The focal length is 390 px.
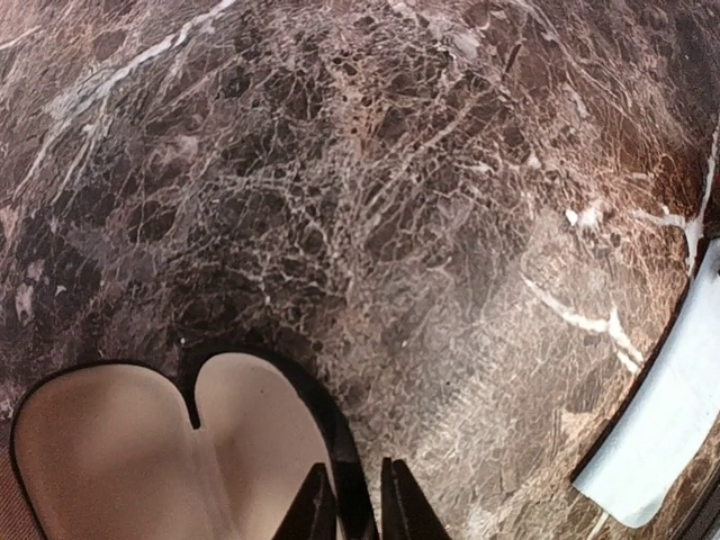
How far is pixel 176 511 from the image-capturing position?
0.340 ft

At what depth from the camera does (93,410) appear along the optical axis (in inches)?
4.19

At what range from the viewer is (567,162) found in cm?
12.5

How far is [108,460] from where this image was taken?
103 millimetres

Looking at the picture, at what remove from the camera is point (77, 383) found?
110mm

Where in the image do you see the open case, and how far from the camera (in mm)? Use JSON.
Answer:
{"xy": [124, 449], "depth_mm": 105}

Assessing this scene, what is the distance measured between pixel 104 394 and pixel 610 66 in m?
0.239

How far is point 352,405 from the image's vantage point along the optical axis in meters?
0.122

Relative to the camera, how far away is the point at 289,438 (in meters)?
0.107

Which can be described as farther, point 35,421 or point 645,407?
point 645,407

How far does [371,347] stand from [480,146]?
0.255ft

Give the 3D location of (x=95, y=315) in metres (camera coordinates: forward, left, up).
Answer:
(0.119, 0.093, -0.016)

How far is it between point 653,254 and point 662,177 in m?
0.036

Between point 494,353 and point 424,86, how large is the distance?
3.78 inches

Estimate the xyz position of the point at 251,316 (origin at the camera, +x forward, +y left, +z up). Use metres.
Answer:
(0.121, 0.032, -0.015)

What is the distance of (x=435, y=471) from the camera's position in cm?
12.2
